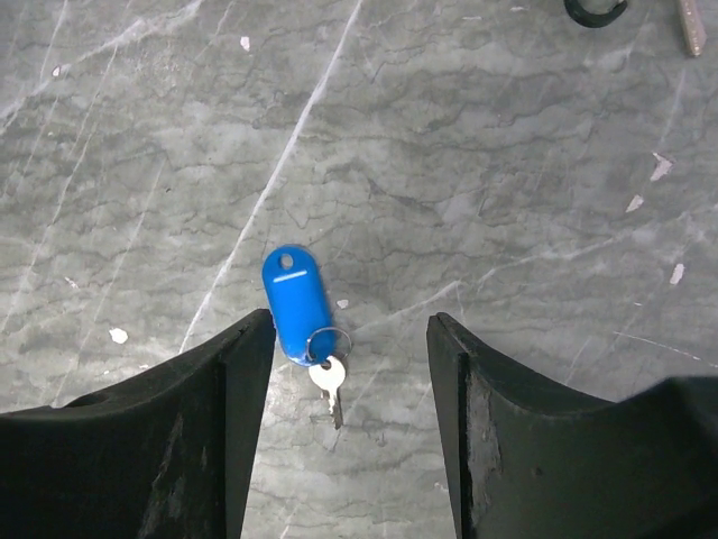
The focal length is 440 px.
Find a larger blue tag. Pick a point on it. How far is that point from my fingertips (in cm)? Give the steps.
Where the fingertips would meet: at (358, 316), depth ≈ 14.9 cm
Larger blue tag: at (290, 270), depth ≈ 17.5 cm
Forward = object depth − fingertip depth = 17.5 − 14.9 = 2.6 cm
Right of the fingertips ≈ -2.8 cm
Down from the fingertips ≈ -1.5 cm
Distance = √(forward² + right² + down²) = √(2.6² + (-2.8)² + (-1.5)²) = 4.1 cm
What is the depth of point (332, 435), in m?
0.185
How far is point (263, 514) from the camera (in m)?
0.191
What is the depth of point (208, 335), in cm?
18.4
